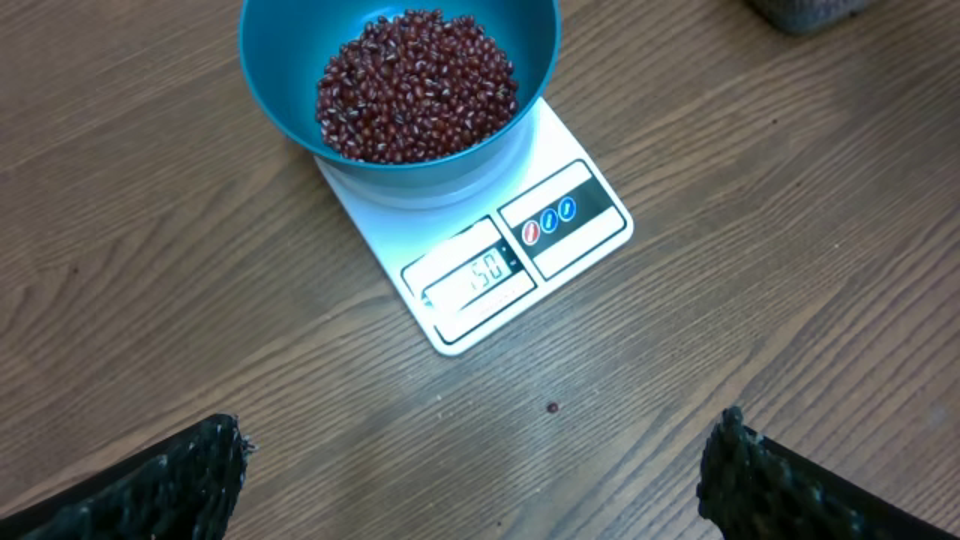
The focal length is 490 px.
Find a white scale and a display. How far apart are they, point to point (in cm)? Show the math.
White scale: at (482, 245), depth ≈ 30.8 cm
Display: at (477, 276), depth ≈ 30.5 cm
Offset in the image plane ≈ 2.0 cm
Depth offset = 30.8 − 30.5 = 0.3 cm
Straight-line distance = √(offset in the image plane² + depth offset²) = √(2.0² + 0.3²) = 2.0 cm
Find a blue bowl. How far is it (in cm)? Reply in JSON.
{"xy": [294, 30], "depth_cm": 28.3}
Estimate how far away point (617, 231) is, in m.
0.315
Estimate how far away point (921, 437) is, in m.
0.298
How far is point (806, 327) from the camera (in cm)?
31.6
